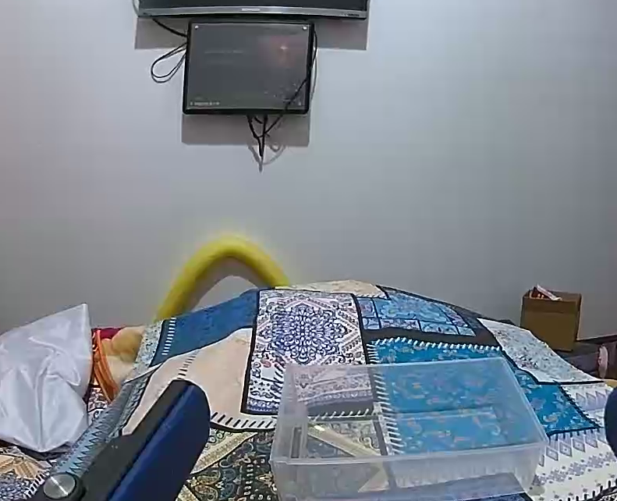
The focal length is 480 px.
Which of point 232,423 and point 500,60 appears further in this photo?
point 500,60

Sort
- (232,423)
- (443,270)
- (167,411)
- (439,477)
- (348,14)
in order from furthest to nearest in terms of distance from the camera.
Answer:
(443,270)
(348,14)
(232,423)
(439,477)
(167,411)

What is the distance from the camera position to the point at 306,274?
163.6 cm

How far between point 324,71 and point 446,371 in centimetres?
118.2

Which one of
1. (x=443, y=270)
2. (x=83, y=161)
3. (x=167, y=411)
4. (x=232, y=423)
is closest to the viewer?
(x=167, y=411)

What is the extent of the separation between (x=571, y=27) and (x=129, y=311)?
6.317 ft

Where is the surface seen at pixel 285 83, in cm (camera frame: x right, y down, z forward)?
(-8.4, -50.0, 139.6)

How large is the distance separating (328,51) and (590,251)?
1288mm

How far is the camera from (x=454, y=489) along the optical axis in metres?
0.40

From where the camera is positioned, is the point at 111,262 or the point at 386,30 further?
the point at 111,262

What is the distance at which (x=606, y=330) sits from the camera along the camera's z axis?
5.962 ft

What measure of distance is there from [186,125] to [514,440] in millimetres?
1340

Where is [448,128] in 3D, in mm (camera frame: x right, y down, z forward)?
(464, -417, 1541)

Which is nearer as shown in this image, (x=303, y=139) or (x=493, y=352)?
(x=493, y=352)

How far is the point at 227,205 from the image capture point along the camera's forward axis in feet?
5.11

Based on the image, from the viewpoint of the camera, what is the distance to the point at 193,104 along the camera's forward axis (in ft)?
4.56

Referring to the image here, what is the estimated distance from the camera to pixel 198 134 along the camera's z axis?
4.899ft

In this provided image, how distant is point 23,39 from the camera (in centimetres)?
134.9

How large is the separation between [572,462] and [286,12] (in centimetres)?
136.8

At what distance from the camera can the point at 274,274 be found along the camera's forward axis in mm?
1601

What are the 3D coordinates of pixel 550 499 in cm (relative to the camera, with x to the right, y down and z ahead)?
(22.5, 25.0, 38.2)

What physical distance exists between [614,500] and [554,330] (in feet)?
3.92

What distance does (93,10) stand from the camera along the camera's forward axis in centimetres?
135.5
